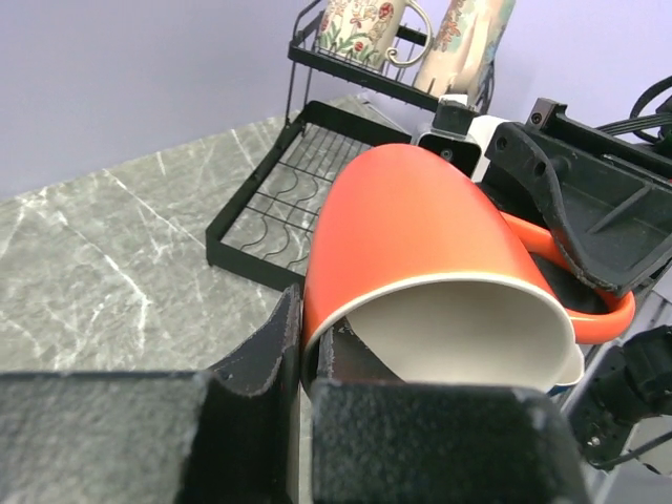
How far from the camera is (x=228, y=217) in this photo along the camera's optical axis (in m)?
0.578

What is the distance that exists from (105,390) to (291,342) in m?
0.066

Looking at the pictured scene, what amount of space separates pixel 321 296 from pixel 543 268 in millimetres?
103

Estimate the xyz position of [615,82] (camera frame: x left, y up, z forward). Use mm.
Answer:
(-444, 272, 641)

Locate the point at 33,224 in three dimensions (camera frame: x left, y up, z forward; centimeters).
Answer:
(41.6, 4.2, 56.1)

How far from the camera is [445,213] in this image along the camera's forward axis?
0.401 ft

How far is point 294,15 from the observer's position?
716 mm

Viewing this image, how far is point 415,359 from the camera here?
0.536ft

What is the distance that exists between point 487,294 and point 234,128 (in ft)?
2.392

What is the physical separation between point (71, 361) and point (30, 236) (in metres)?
0.204

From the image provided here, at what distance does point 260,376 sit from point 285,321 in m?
0.036

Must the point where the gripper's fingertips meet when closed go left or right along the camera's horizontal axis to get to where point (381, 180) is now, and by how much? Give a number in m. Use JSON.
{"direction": "right", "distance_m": 0.023}

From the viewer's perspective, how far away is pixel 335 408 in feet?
0.106

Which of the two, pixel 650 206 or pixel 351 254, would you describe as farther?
pixel 650 206

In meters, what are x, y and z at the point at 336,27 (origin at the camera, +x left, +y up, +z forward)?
(-0.003, 0.297, 0.535)

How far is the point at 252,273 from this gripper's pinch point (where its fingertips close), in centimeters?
40.1

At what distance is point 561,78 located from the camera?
692 mm

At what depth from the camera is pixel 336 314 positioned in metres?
0.106

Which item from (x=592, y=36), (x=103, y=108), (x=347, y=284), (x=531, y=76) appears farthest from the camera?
(x=531, y=76)

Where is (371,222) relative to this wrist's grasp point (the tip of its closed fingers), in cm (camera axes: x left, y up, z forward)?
(-1.7, 2.8, -2.2)

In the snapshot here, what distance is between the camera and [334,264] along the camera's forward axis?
0.122 metres

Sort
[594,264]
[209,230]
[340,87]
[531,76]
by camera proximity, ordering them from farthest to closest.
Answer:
[340,87] > [531,76] > [209,230] > [594,264]

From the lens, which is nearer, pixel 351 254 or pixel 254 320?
pixel 351 254

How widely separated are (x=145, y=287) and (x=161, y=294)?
0.077 ft

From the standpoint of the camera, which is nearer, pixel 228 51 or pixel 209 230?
pixel 209 230

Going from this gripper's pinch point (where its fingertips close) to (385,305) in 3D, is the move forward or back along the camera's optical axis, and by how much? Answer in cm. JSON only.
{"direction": "forward", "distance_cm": 2.0}

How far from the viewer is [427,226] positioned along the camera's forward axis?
0.384ft
